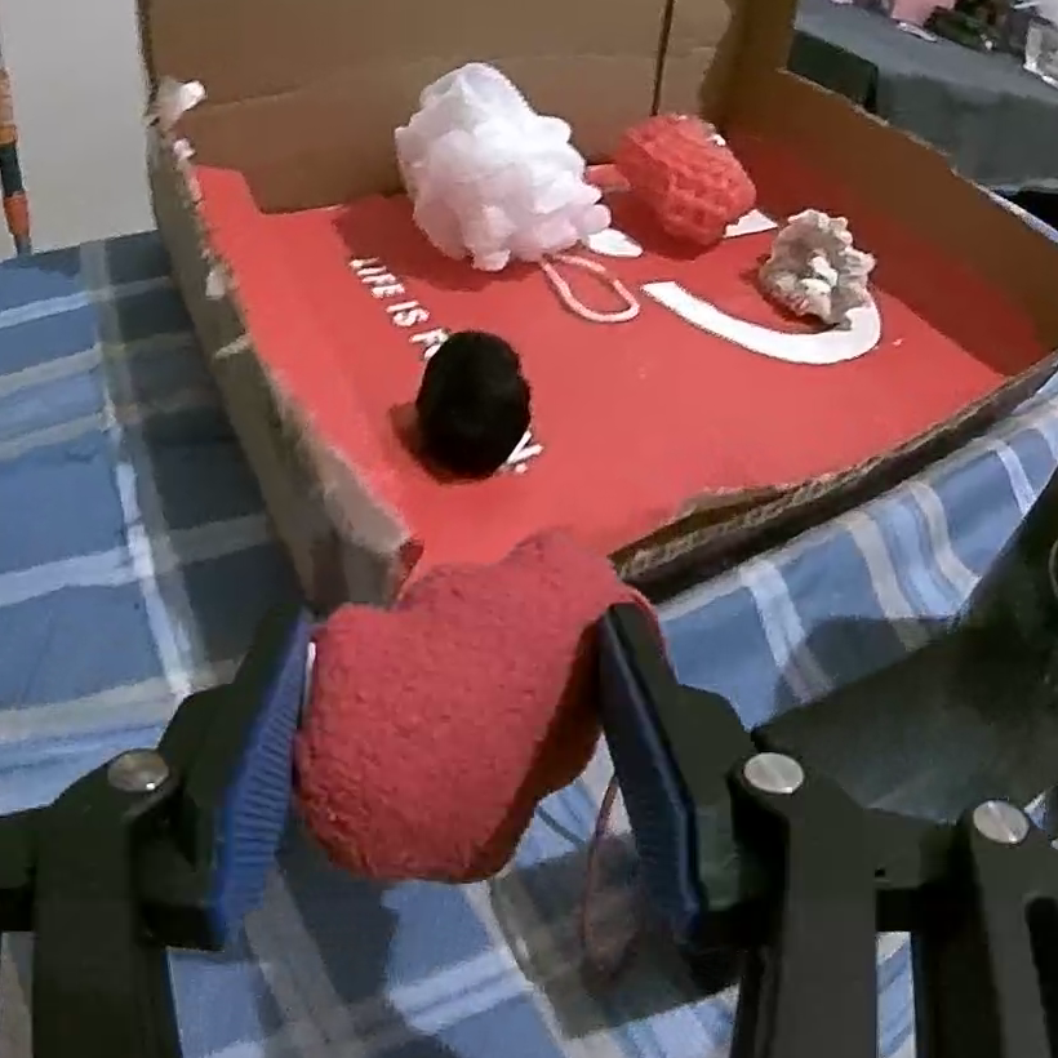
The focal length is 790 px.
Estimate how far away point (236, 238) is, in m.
0.29
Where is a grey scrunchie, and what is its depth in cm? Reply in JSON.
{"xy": [814, 263], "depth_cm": 33.6}
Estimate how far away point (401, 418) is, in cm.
25.8
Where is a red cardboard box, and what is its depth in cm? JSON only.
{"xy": [839, 483], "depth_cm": 20.6}
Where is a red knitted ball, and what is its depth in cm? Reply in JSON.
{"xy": [685, 179], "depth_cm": 35.8}
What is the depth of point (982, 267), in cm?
33.1
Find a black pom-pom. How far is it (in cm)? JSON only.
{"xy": [475, 407], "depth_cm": 23.0}
